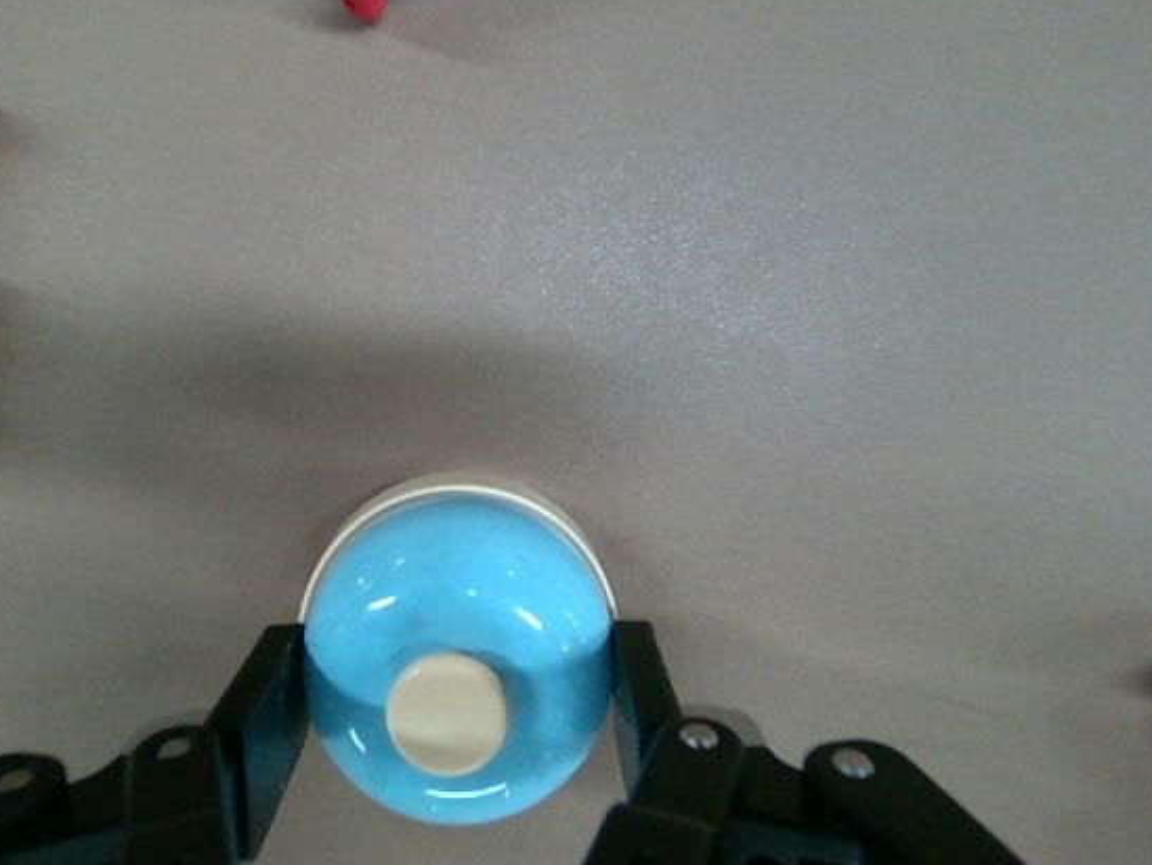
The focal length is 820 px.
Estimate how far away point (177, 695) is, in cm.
16.7
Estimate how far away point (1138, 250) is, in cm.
16.9
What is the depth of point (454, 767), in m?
0.130
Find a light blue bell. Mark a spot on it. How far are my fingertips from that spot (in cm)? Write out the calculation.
Where the fingertips would meet: at (457, 660), depth ≈ 16.4 cm
Light blue bell: at (456, 666), depth ≈ 13.0 cm
Ahead = object depth - fingertip depth = 13.0 - 16.4 = -3.4 cm
Right of the fingertips ≈ 0.2 cm
Down from the fingertips ≈ -1.1 cm
Total distance = √(ahead² + right² + down²) = √((-3.4)² + 0.2² + (-1.1)²) = 3.6 cm
